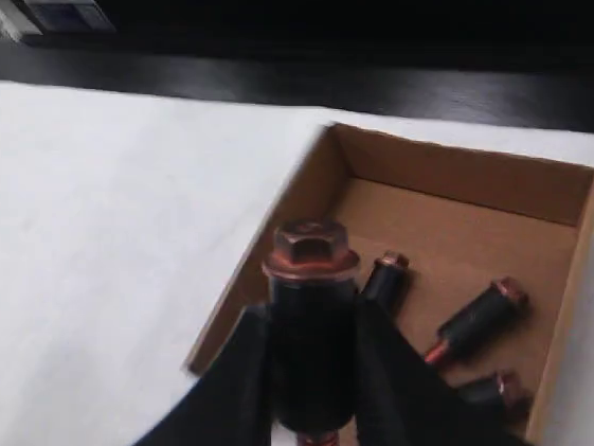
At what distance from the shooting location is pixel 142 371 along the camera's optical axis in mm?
337

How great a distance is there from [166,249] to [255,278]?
0.309 feet

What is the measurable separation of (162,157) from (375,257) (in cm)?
23.9

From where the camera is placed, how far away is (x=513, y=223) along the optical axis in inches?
12.55

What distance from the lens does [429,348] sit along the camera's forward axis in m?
0.29

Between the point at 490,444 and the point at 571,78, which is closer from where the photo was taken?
the point at 490,444

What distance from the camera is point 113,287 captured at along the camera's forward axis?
392mm

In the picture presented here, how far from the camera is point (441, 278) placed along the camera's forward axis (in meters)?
0.32

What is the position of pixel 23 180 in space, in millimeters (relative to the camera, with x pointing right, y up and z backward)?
(-270, 42, -526)

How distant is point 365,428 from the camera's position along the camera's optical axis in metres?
0.11

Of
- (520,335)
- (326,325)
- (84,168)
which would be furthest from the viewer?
(84,168)

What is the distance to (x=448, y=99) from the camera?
430mm

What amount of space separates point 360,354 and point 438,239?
0.24 meters

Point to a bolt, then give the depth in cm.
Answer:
[308,250], 10.0 cm

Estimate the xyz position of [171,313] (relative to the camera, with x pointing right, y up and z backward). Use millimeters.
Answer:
(-85, -61, -360)

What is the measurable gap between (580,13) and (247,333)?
0.42 meters

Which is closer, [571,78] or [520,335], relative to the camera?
[520,335]

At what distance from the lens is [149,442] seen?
7.6 cm
